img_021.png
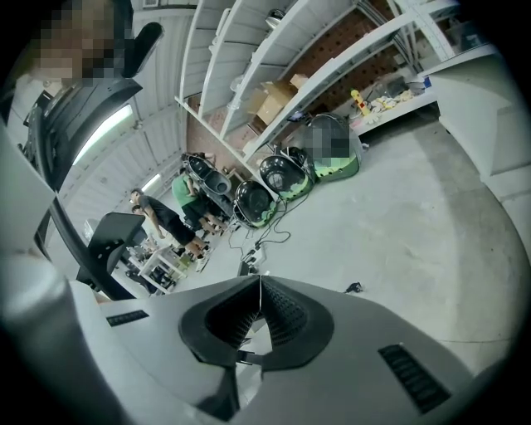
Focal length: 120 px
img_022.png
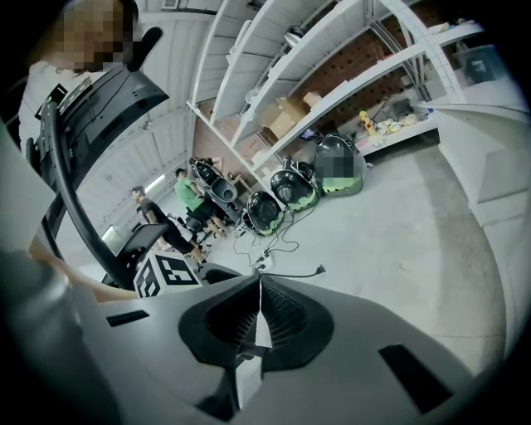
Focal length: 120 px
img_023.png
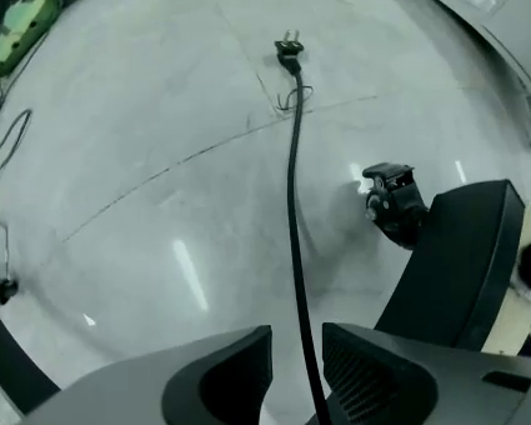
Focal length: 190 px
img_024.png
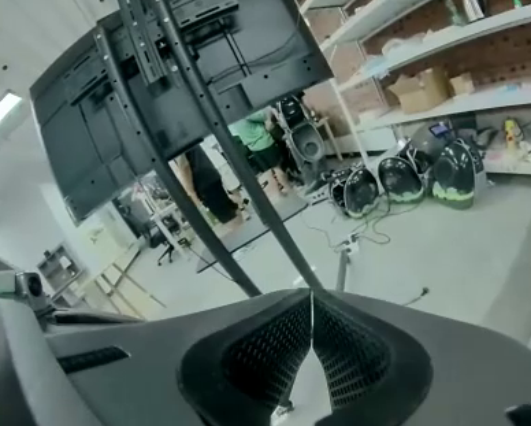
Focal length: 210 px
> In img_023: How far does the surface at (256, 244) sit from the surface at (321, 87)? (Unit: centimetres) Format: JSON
{"result_cm": 17.1}
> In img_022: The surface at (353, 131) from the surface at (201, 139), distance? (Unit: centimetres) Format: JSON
{"result_cm": 327.0}
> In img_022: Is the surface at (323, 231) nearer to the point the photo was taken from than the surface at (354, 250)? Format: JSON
{"result": false}
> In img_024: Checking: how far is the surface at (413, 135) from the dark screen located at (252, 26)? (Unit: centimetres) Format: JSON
{"result_cm": 139.9}
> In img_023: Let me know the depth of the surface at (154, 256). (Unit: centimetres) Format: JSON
{"result_cm": 15.2}
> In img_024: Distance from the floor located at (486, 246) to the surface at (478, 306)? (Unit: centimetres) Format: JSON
{"result_cm": 35.0}
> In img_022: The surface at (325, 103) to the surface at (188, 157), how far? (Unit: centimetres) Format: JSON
{"result_cm": 428.5}
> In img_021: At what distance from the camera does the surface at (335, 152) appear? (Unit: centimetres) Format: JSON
{"result_cm": 59.9}
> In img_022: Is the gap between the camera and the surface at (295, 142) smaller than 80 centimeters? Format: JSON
{"result": false}
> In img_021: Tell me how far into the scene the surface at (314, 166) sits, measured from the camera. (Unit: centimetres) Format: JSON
{"result_cm": 76.8}
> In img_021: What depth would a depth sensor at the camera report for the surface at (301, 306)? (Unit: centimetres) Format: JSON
{"result_cm": 5.8}
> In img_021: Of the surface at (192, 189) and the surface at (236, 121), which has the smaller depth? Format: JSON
{"result": "surface at (236, 121)"}
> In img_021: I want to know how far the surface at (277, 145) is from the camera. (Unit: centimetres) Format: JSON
{"result_cm": 100.5}
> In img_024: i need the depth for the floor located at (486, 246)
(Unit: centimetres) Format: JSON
{"result_cm": 64.9}
